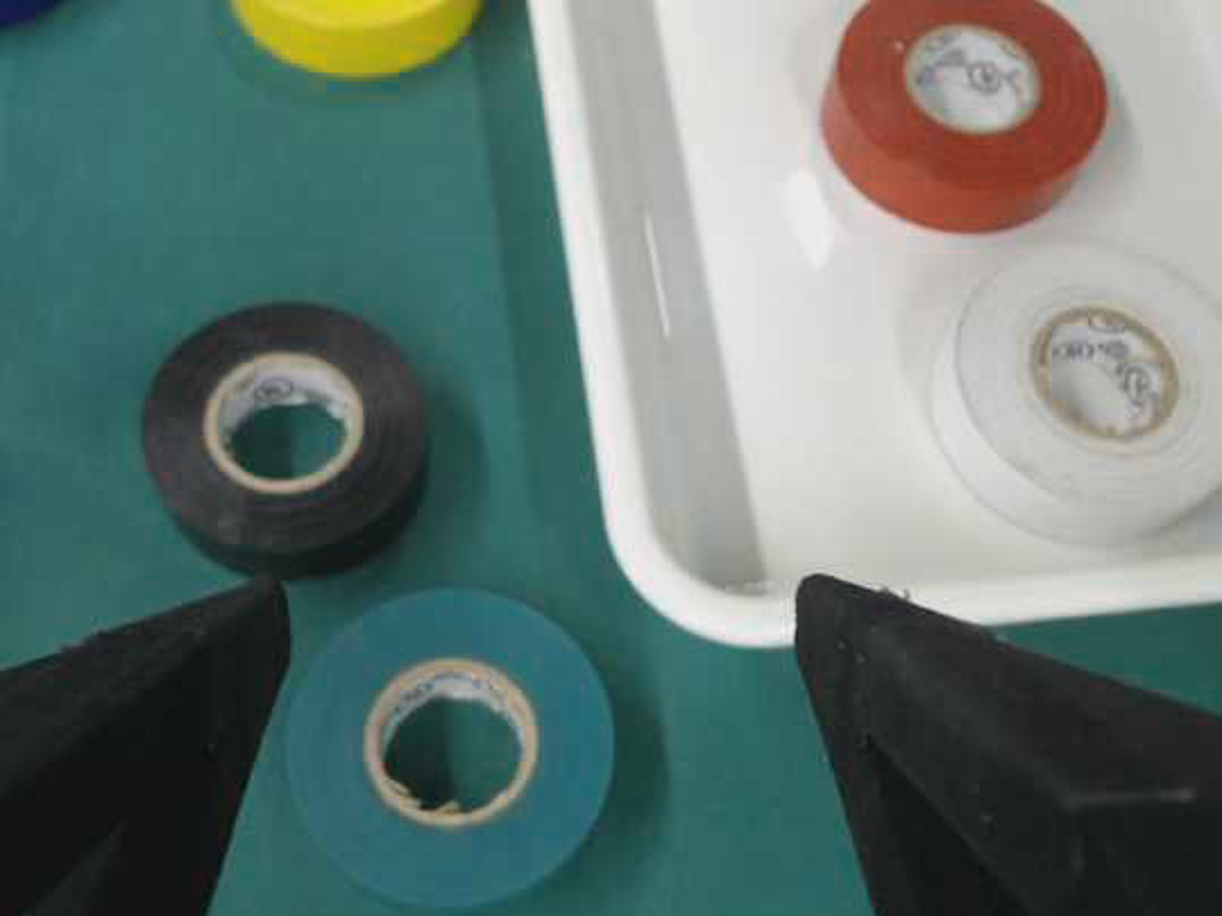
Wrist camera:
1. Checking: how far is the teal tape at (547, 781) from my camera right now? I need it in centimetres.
31.5 centimetres
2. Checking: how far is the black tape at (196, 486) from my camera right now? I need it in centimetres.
33.4 centimetres
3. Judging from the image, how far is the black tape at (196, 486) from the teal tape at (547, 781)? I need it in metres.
0.104 metres
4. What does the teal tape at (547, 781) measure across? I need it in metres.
0.070 metres
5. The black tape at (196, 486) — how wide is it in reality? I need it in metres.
0.065 metres
